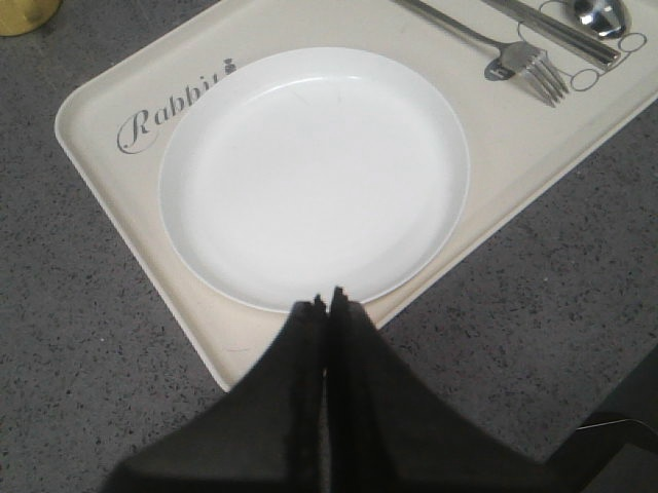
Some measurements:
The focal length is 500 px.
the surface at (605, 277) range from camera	273mm
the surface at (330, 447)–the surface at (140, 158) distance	288mm
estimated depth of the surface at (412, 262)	278mm
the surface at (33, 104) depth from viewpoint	377mm
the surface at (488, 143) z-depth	316mm
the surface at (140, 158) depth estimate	340mm
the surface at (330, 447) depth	97mm
